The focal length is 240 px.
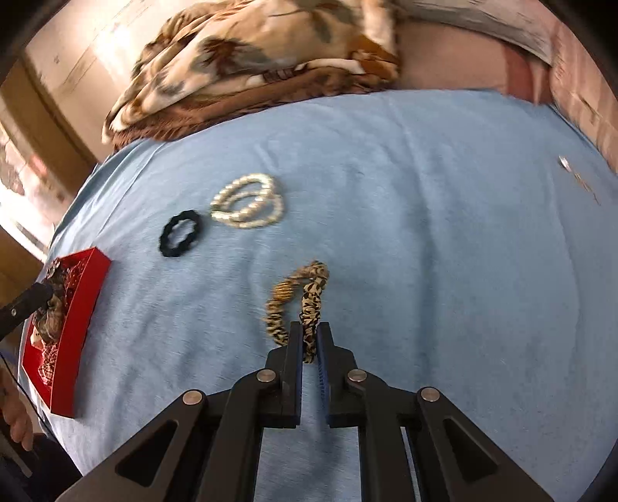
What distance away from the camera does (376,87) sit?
0.32 meters

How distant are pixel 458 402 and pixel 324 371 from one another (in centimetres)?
8.6

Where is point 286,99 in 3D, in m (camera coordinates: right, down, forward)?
(-0.035, -0.307, 0.357)

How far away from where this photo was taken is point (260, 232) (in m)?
0.20

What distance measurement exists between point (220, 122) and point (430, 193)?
425mm

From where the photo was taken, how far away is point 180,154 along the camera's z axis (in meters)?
0.36

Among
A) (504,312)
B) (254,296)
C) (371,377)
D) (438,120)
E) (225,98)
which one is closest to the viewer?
(371,377)

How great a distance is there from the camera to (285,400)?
68 millimetres

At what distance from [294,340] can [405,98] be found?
0.38m

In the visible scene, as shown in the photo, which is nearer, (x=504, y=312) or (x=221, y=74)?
(x=504, y=312)

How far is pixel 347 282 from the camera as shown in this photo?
0.15m

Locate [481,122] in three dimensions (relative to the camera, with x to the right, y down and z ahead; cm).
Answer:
(24.0, -19.5, 20.9)

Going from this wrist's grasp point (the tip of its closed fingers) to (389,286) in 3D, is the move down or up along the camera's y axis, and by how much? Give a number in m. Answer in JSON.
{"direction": "up", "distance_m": 0.023}

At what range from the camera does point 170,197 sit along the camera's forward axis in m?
0.28

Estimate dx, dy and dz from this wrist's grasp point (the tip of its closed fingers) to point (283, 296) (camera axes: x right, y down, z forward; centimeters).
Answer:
(-1.5, -1.7, 2.3)

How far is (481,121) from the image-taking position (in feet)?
0.70

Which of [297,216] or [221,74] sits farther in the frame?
[221,74]

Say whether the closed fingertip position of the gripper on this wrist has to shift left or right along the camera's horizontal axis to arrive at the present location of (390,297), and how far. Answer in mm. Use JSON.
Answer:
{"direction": "right", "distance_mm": 52}

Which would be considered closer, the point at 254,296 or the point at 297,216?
the point at 254,296

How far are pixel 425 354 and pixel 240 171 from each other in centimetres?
26.0

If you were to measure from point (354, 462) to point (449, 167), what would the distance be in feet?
0.81

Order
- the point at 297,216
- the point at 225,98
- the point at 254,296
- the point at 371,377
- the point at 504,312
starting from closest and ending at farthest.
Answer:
1. the point at 371,377
2. the point at 504,312
3. the point at 254,296
4. the point at 297,216
5. the point at 225,98

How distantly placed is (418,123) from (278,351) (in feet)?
0.97

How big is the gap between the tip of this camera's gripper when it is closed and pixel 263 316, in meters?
0.04

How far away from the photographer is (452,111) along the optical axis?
236mm

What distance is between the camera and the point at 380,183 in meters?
0.19

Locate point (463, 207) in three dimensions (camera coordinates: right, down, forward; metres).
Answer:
(0.129, -0.048, 0.158)
